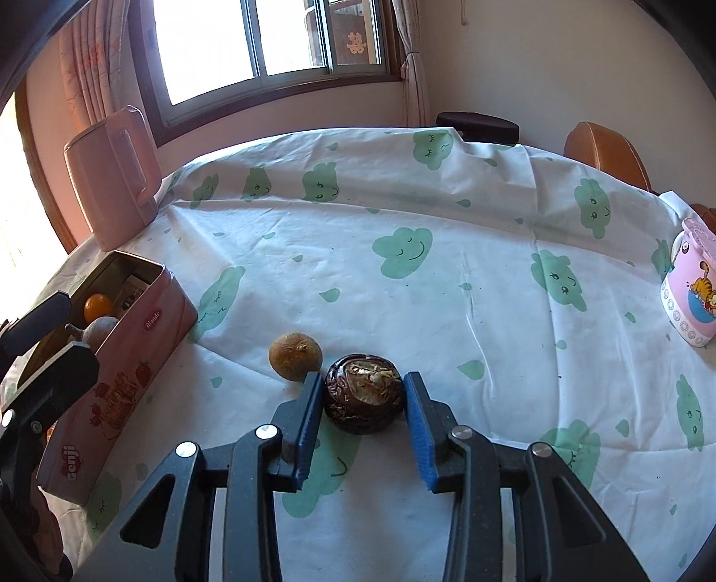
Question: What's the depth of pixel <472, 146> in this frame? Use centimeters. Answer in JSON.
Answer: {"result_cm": 23.2}

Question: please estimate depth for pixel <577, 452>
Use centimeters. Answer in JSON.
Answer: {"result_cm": 8.9}

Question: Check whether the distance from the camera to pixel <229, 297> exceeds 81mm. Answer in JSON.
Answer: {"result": true}

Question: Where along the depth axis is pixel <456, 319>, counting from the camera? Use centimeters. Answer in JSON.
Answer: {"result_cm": 15.4}

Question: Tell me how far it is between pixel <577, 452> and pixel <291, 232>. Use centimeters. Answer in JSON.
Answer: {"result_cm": 26.5}

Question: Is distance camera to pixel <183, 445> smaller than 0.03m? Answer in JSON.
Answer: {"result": false}

